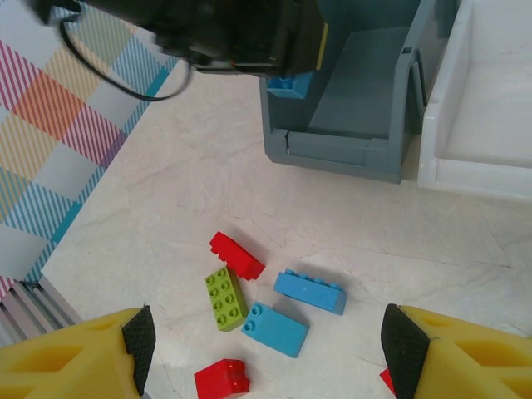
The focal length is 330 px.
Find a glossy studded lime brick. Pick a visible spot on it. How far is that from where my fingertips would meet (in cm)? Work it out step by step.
Where the fingertips would meet: pixel (267, 323), depth ≈ 9.3 cm
Glossy studded lime brick: pixel (226, 295), depth ≈ 35.3 cm
Forward = object depth - fingertip depth = 35.3 - 9.3 = 26.0 cm
Right of the fingertips ≈ -4.0 cm
Down from the fingertips ≈ 6.8 cm
Total distance = √(forward² + right² + down²) = √(26.0² + (-4.0)² + 6.8²) = 27.2 cm
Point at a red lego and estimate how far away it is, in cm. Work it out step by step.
Location: (224, 380)
Edge pixels: (194, 379), (248, 379)
Apparent size = 248 - 194 = 54 px
Real size ≈ 5.2 cm
Distance from the camera = focal length × real size / apparent size = 330 × 5.2 / 54 = 31.8 cm
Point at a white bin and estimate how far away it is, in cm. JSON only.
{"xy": [477, 124], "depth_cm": 32.7}
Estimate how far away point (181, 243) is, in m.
0.45
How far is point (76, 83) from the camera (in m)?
0.60
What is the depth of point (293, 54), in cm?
22.1
